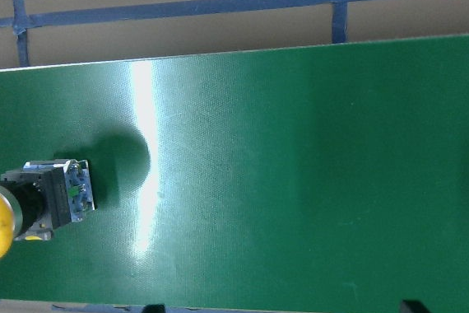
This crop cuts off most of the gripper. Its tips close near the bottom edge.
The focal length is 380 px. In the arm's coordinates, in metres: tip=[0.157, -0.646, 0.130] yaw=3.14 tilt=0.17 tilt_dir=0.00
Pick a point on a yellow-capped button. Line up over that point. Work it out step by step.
Yellow-capped button: at (0, 217)
Where the gripper would land: (290, 261)
Error right in the image ≈ -0.134 m
Error up in the image ≈ 0.036 m
Image right, in the arm's axes = (cos(yaw), sin(yaw)) = (cos(3.14), sin(3.14)) = (-1.000, 0.002)
Image up, in the arm's axes = (-sin(yaw), cos(yaw)) = (-0.002, -1.000)
Move = error right · image right + error up · image up = -0.134 · (-1.000, 0.002) + 0.036 · (-0.002, -1.000) = (0.134, -0.036) m
Goal = tip + move = (0.157, -0.646) + (0.134, -0.036) = (0.291, -0.682) m
Distance to move = √(0.134² + (-0.036)²) = 0.139 m
Lined up before the move (within 0.02 m)? 0.139 ≥ 0.02, so no
